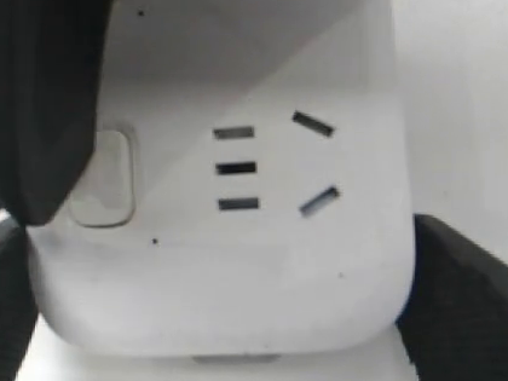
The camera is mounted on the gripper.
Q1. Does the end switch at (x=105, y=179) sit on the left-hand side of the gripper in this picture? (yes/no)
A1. yes

